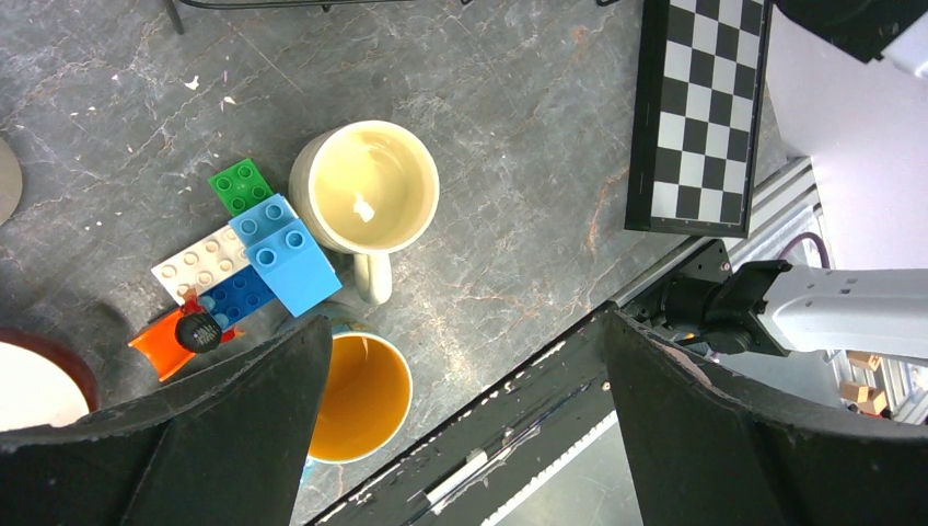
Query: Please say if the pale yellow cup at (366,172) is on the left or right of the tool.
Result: Left, judging by the image.
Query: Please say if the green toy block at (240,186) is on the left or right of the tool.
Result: Left, judging by the image.
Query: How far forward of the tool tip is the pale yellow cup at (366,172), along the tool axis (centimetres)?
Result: 23.0cm ahead.
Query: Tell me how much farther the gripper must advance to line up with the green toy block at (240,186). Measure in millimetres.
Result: Still 169mm.
